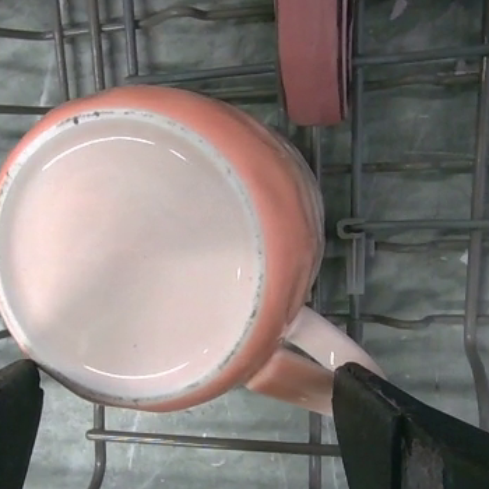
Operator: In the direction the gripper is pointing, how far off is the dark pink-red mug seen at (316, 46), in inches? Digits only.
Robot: 2.0
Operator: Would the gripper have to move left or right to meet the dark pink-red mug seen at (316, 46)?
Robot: right
